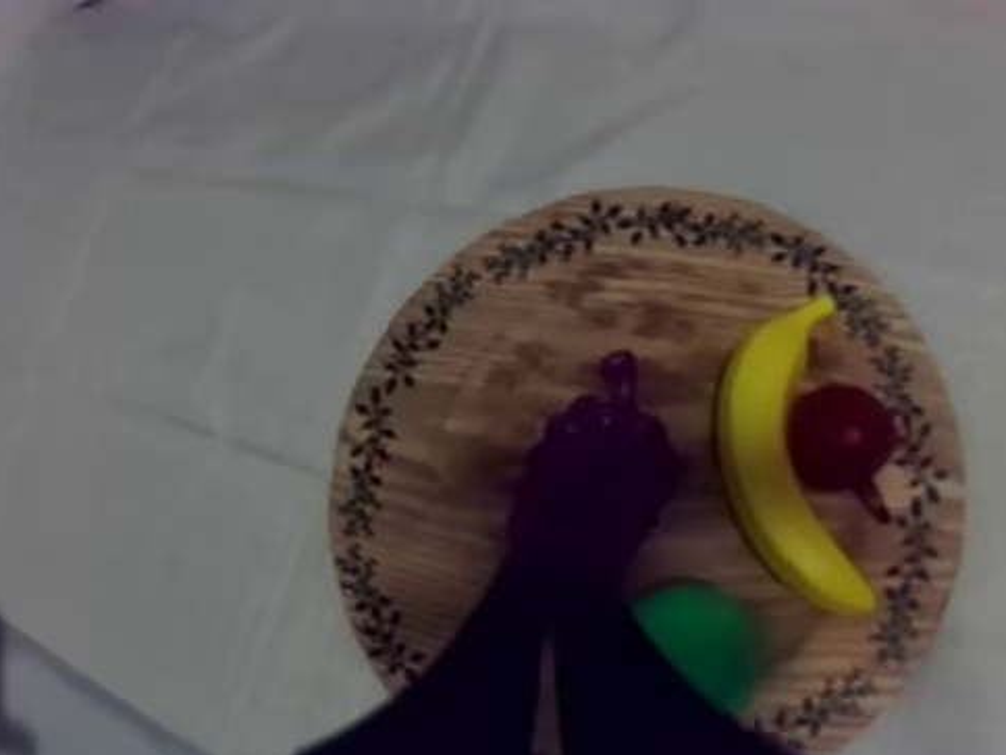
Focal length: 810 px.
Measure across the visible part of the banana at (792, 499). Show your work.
Real span ≈ 12.3 cm
Edge pixels: (769, 323), (806, 597)
Apparent span = √((806 - 769)² + (597 - 323)²) = 276 px
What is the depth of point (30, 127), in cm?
54.1
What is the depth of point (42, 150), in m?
0.528
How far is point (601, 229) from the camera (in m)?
0.407
